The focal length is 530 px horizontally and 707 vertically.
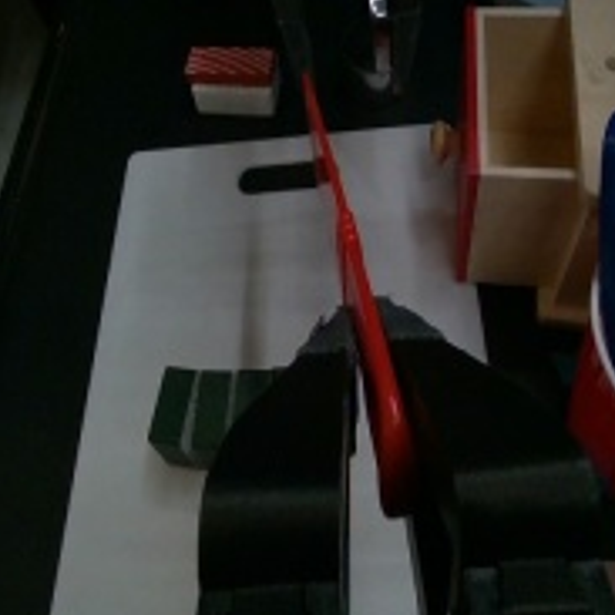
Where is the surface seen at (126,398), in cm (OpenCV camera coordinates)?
(-12.1, 4.5, 36.6)

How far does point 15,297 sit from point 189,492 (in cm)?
18.7

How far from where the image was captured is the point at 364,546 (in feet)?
1.017

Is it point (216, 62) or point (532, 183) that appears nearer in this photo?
point (532, 183)

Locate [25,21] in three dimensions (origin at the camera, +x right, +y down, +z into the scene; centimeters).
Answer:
(-59.3, -45.1, 111.7)

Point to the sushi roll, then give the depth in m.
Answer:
[193, 421], 0.314 m

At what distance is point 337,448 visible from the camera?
8.2 centimetres

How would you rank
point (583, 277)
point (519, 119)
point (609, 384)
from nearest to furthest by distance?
1. point (609, 384)
2. point (583, 277)
3. point (519, 119)

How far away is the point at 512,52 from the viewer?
34.7 centimetres

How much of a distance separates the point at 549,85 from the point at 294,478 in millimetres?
361

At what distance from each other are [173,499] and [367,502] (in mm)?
120

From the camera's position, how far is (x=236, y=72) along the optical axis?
1.415 feet

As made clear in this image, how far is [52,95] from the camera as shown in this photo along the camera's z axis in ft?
1.605

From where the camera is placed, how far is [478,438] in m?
0.078

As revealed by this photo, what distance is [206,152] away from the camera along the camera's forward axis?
0.440m

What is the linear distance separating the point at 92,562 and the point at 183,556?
55 millimetres

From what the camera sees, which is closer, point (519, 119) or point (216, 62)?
point (519, 119)

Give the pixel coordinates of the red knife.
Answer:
(324, 169)

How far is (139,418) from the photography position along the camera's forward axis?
1.177 feet
